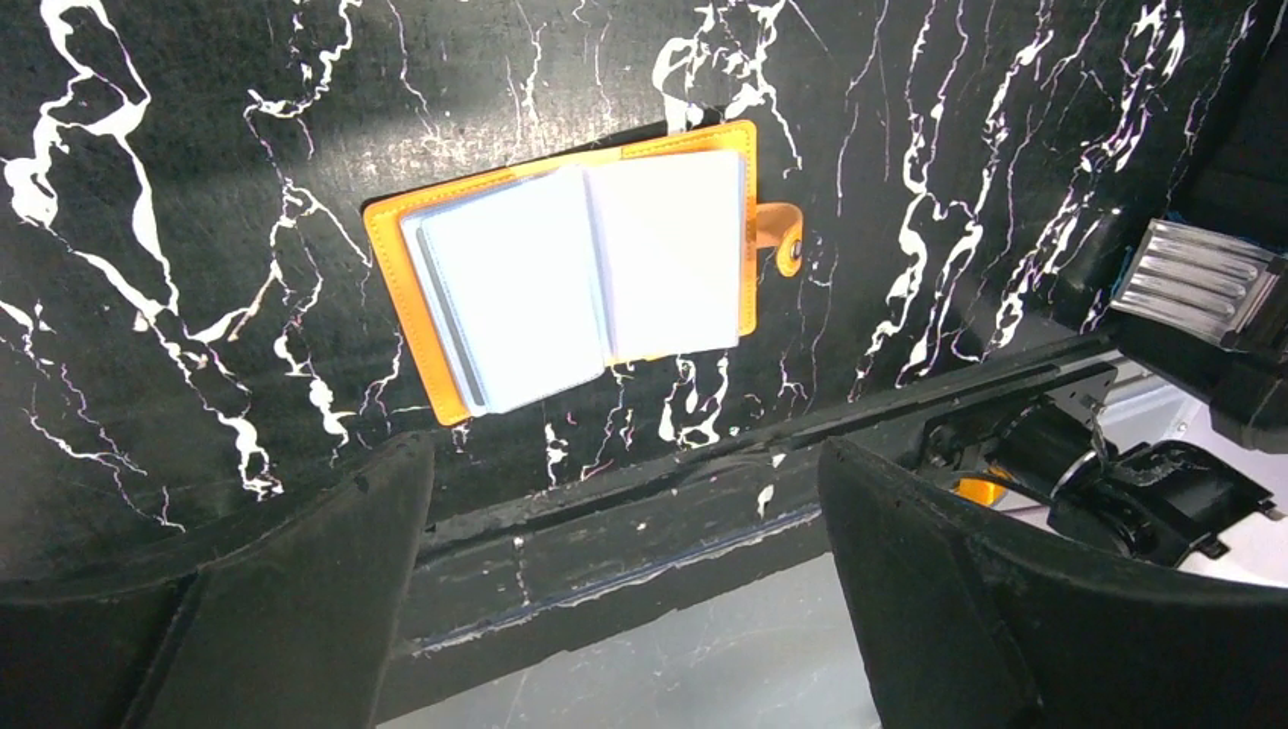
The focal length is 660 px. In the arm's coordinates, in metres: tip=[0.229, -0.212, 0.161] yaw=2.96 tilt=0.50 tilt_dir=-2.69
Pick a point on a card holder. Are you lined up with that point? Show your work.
Card holder: pixel (775, 224)
Where the gripper would land: (484, 241)
Error right in the image ≈ 0.134 m
Error up in the image ≈ -0.014 m (measured in the arm's xy plane; from this camera angle, the point appears above the landing spot)
Image right, in the arm's axes = (cos(yaw), sin(yaw)) = (cos(2.96), sin(2.96)) = (-0.984, 0.181)
Image up, in the arm's axes = (-sin(yaw), cos(yaw)) = (-0.181, -0.984)
Move = error right · image right + error up · image up = 0.134 · (-0.984, 0.181) + (-0.014) · (-0.181, -0.984) = (-0.129, 0.038) m
New position = tip + move = (0.229, -0.212) + (-0.129, 0.038) = (0.100, -0.174) m
Length of the move = √((-0.129)² + 0.038²) = 0.134 m
Lined up (within 0.02 m)? 0.134 ≥ 0.02, so no
